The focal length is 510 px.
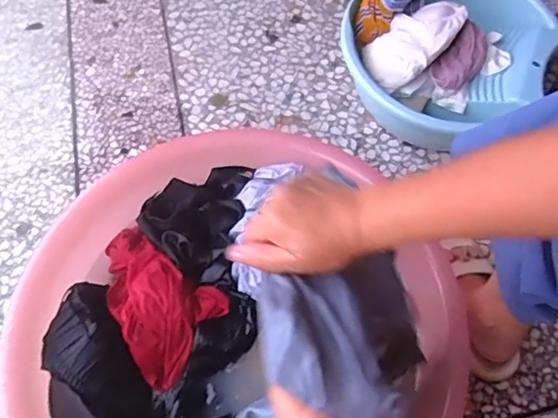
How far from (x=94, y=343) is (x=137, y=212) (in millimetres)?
190

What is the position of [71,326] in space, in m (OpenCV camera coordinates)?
(-0.228, 0.129, 0.585)

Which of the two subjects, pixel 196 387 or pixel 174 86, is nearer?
pixel 196 387

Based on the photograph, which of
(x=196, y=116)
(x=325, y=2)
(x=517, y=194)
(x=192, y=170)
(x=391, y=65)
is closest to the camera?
(x=517, y=194)

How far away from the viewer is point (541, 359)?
72.4 cm

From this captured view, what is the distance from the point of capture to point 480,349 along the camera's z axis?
69.3 centimetres

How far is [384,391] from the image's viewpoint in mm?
368

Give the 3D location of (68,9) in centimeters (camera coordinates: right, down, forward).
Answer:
(-41.2, -39.4, 101.1)

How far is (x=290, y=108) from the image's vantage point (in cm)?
90.2

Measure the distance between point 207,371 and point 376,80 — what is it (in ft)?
1.61

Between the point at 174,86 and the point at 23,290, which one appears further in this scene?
the point at 174,86

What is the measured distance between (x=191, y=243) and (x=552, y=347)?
53.0 centimetres

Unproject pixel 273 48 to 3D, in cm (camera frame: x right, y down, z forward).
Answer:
(-1.0, -30.5, 96.2)

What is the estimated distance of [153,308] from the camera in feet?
1.97

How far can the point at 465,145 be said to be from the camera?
537 millimetres

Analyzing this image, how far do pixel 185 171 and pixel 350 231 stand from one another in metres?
0.35

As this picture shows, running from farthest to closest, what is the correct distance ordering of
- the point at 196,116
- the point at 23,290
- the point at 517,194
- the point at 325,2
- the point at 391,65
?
1. the point at 325,2
2. the point at 196,116
3. the point at 391,65
4. the point at 23,290
5. the point at 517,194

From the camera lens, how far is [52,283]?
0.63 metres

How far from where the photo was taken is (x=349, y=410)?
354 millimetres

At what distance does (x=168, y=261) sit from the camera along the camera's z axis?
2.135 ft

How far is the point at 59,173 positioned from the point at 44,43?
29.4 cm

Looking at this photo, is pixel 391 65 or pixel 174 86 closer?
pixel 391 65

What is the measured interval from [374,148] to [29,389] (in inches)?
23.62
